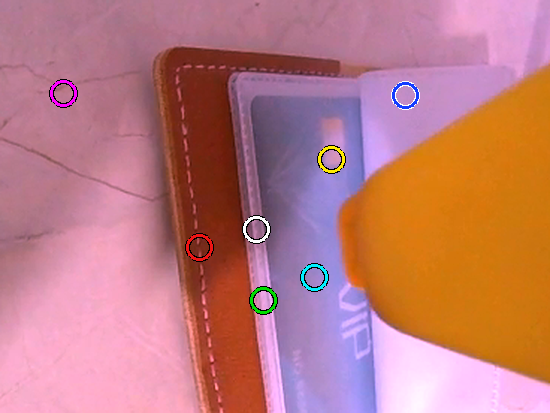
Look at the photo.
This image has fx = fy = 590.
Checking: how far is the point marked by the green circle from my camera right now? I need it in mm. ~119mm
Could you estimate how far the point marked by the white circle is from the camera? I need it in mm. ~118mm
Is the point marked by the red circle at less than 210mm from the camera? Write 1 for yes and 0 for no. 1
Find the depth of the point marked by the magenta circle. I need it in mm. ~101mm
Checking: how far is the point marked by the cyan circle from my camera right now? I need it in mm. ~131mm
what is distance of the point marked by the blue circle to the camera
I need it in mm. ~142mm
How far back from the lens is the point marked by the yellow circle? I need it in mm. ~138mm
